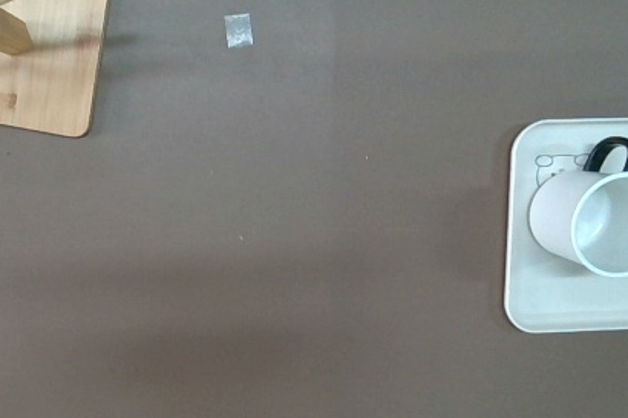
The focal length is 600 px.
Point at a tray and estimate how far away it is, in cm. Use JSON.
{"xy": [552, 294], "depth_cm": 61.6}
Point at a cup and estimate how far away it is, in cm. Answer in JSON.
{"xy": [610, 222], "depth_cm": 60.4}
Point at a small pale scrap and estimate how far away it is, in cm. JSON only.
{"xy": [238, 23], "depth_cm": 56.2}
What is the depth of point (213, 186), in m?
0.58
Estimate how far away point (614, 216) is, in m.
0.60
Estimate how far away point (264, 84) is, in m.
0.57
